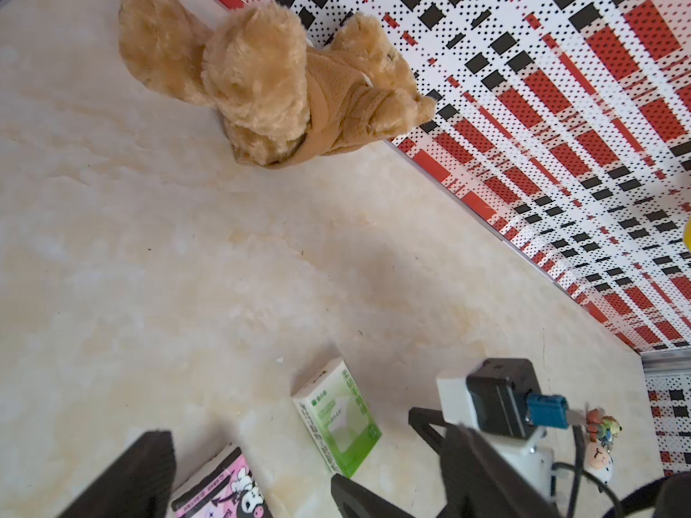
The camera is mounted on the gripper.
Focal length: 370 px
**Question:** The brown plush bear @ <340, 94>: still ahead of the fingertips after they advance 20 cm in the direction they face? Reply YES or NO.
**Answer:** YES

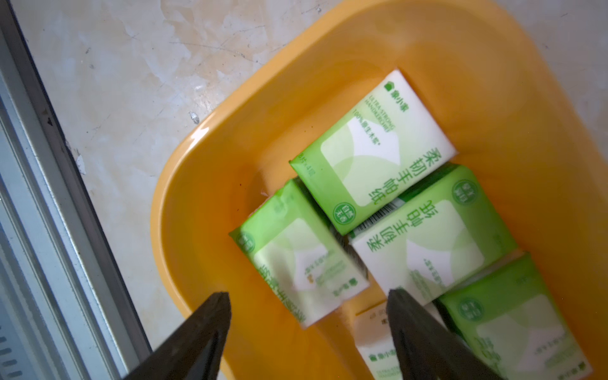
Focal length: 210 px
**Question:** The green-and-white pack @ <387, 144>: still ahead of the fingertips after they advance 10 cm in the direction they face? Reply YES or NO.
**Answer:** NO

